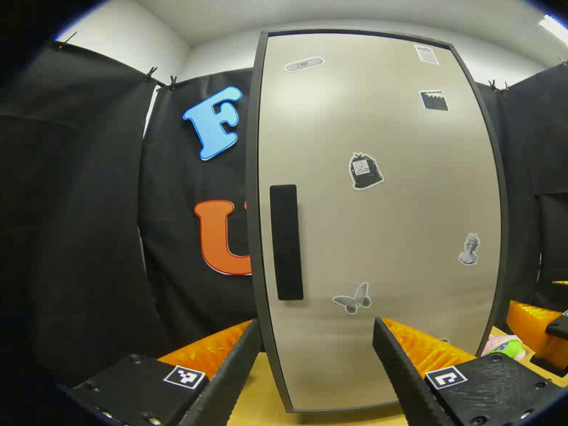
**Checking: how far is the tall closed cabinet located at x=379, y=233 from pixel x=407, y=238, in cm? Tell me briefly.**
Roughly 3.7 centimeters.

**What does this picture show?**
It shows a robot gripper's view of a closed, beige cabinet-like door decorated with stickers, in front of black curtains.

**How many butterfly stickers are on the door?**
One

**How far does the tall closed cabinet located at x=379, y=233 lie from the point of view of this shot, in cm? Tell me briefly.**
25.3 centimeters or so.

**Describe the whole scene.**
A tall, pale door with a dark frame and a long black handle stands on a yellowish surface, with several grey stickers on its front. Black cloth hangs around it, with large colourful letters on the left. Black gripper parts with orange pieces and square printed markers reach in from the bottom.

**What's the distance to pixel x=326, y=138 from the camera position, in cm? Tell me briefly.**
27.0 centimeters, roughly.

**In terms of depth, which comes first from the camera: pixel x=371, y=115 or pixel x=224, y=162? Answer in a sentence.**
Pixel x=371, y=115 is in front.

